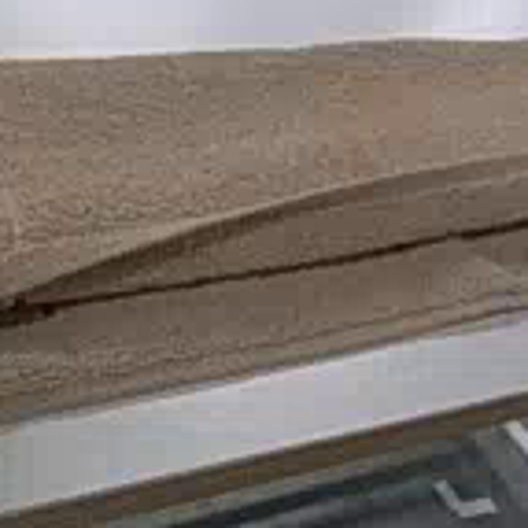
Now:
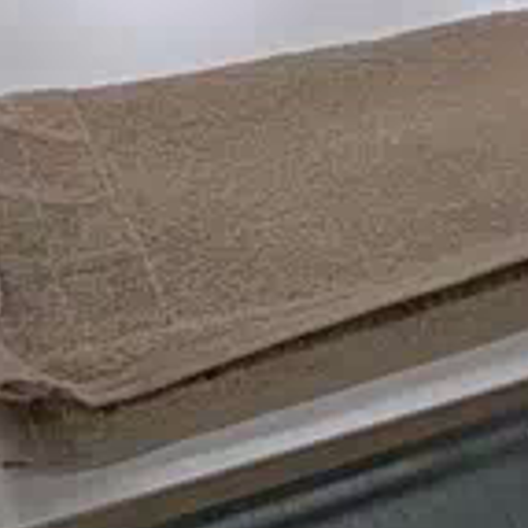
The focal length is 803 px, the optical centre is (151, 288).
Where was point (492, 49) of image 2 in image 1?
[403, 70]
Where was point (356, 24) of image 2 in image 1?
[273, 36]
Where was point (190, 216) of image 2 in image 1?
[74, 193]
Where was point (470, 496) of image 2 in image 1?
out of view
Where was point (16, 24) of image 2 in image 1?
out of view
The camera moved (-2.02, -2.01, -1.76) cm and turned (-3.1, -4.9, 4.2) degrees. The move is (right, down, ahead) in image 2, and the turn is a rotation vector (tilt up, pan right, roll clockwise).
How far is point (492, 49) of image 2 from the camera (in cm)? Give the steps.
Match in image 1: (403, 70)
Lens distortion: small
With the camera's turn undone = (403, 70) rotated by (3.1, 4.9, -4.2) degrees = (466, -6)
Shift in y = -6 − 49 = -55 px
Pixels from centre = -6 − 288 = -294 px
Depth = (focal length × move down − pixels from centre × move ahead) / shift = (803 × (-2.01) − (-294) × (-1.76)) / (-55) = (-1614.03 − 517.44) / (-55) = -2131.47 / (-55) = 38.8 cm
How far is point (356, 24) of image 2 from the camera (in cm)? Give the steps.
Match in image 1: (273, 36)
Lens distortion: small
With the camera's turn undone = (273, 36) rotated by (3.1, 4.9, -4.2) degrees = (326, -28)
Shift in y = -28 − 24 = -52 px
Pixels from centre = -28 − 288 = -316 px
Depth = (focal length × move down − pixels from centre × move ahead) / shift = (803 × (-2.01) − (-316) × (-1.76)) / (-52) = (-1614.03 − 556.16) / (-52) = -2170.19 / (-52) = 41.7 cm
